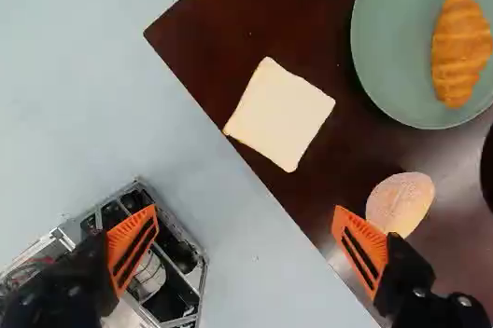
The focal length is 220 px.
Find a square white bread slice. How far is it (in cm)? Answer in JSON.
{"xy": [281, 114], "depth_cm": 29.0}
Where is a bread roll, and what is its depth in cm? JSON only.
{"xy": [402, 203], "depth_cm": 28.9}
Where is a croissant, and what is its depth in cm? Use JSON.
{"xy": [461, 47], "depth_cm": 26.1}
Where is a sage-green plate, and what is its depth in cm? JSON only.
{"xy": [395, 47], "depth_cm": 29.2}
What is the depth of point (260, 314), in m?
1.296
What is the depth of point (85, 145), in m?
1.012
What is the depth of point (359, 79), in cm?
28.8
